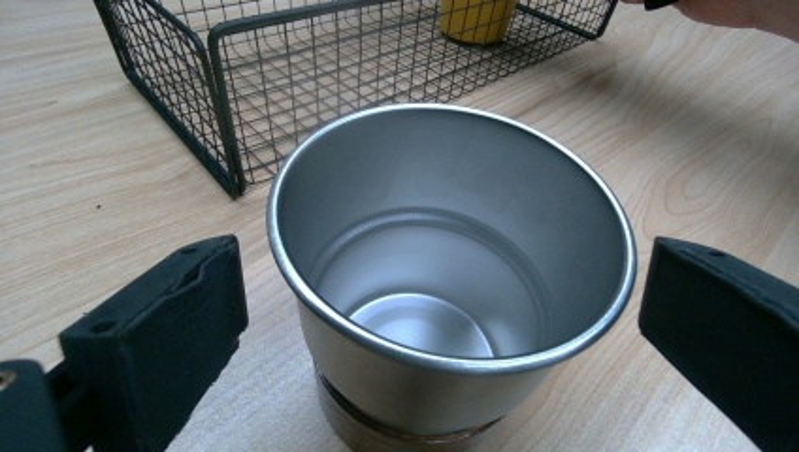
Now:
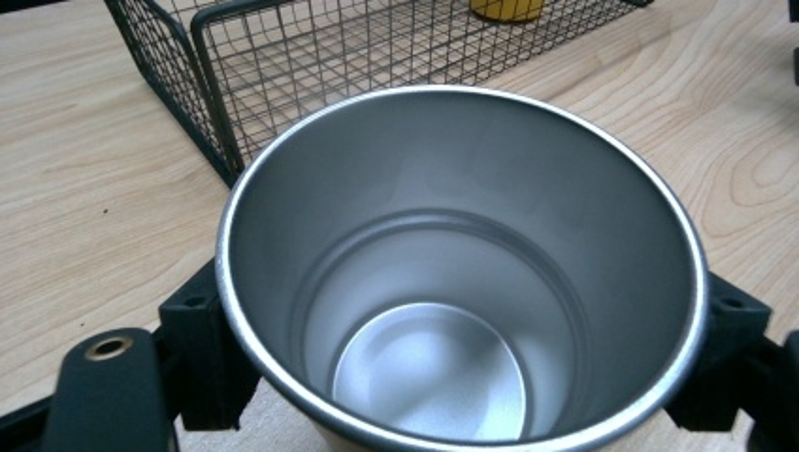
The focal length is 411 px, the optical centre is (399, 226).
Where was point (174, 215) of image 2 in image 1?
[169, 212]
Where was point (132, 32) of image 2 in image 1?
[121, 32]
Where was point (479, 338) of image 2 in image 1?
[455, 324]
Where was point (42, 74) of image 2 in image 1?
[16, 68]
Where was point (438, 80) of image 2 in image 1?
[416, 95]
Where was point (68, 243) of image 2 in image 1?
[62, 237]
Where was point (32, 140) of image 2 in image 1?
[13, 134]
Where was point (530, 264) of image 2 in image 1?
[507, 255]
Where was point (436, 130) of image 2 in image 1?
[434, 140]
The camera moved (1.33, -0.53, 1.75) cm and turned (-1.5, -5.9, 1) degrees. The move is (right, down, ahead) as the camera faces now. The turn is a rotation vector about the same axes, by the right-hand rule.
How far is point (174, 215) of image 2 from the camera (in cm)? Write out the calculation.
In image 1: (169, 212)
Lens distortion: small
With the camera's turn undone = (169, 212) rotated by (1.5, 5.9, -1) degrees = (221, 206)
Disparity in x = 221 - 174 = 47 px
Pixels from centre = 221 - 399 = -178 px
Depth = (focal length × move right - pixels from centre × move ahead) / disparity = (411 × 1.33 - (-178) × 1.75) / 47 = (546.63 - (-311.5)) / 47 = 858.13 / 47 = 18.3 cm
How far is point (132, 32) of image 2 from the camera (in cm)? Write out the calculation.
In image 1: (121, 32)
Lens distortion: small
With the camera's turn undone = (121, 32) rotated by (1.5, 5.9, -1) degrees = (173, 35)
Disparity in x = 173 - 132 = 41 px
Pixels from centre = 173 - 399 = -226 px
Depth = (focal length × move right - pixels from centre × move ahead) / disparity = (411 × 1.33 - (-226) × 1.75) / 41 = (546.63 - (-395.5)) / 41 = 942.13 / 41 = 23.0 cm
